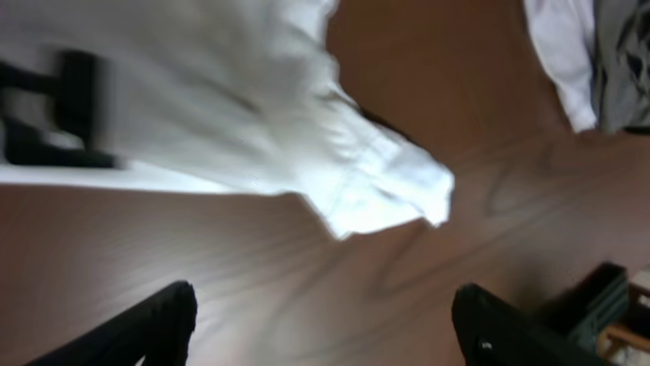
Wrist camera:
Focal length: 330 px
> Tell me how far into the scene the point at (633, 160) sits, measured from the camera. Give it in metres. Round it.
The camera is 0.44 m from the point at (633, 160).
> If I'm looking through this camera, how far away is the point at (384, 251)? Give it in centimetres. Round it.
26 cm, roughly.
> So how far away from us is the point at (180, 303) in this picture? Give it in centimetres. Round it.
Around 9 cm.
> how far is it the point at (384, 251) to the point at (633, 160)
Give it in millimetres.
About 420 mm.
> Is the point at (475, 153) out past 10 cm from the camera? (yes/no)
yes
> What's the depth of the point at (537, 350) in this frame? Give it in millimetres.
Its depth is about 62 mm.
